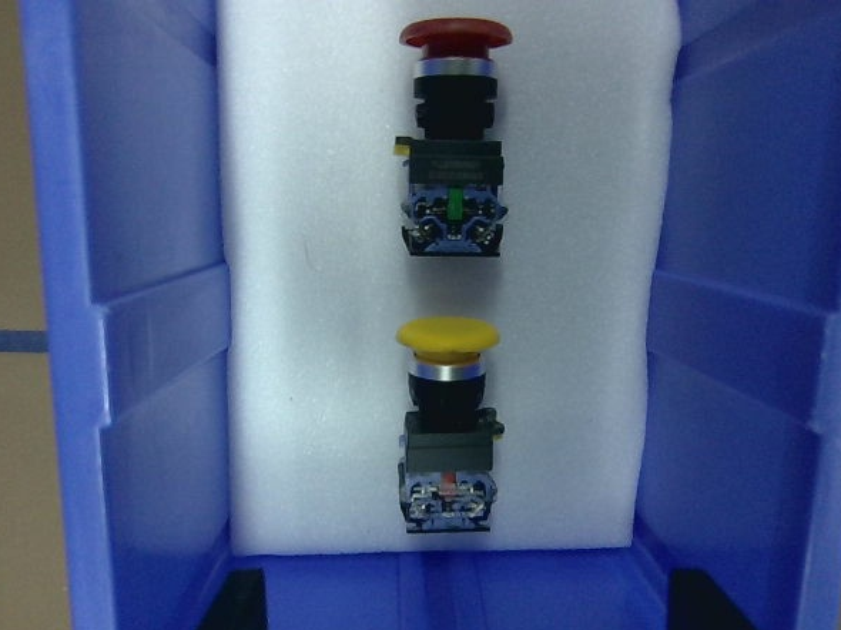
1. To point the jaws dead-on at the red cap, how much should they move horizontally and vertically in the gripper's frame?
Left 0.2 centimeters / up 15.0 centimeters
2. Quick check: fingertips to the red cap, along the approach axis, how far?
Roughly 6.9 centimeters
